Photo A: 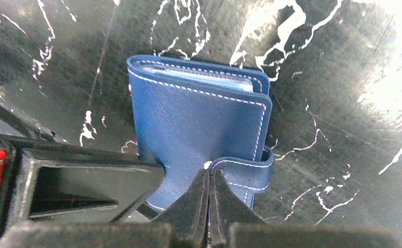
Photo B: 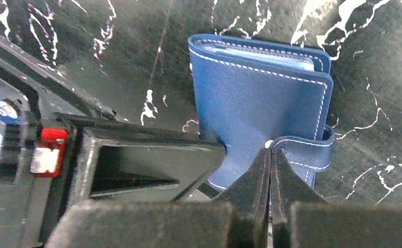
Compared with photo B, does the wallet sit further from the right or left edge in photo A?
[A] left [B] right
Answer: B
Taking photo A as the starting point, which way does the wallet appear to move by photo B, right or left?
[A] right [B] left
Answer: A
